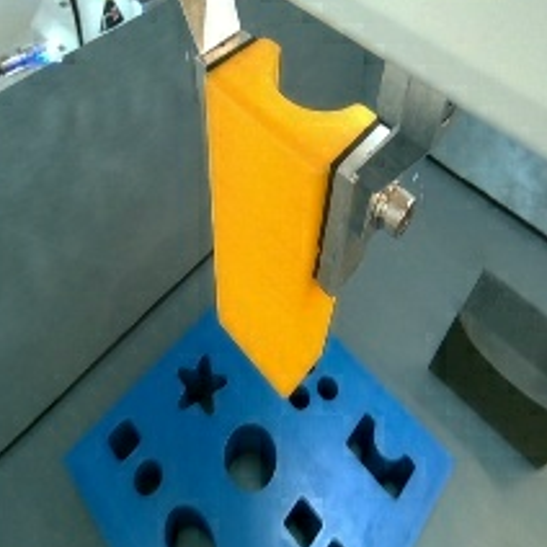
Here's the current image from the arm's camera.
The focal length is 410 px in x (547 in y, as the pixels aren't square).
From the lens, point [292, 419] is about 0.343 m away.
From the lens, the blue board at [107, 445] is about 0.322 m away.
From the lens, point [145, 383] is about 0.352 m away.
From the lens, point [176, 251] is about 0.452 m away.
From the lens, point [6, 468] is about 0.354 m away.
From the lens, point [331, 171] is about 0.112 m away.
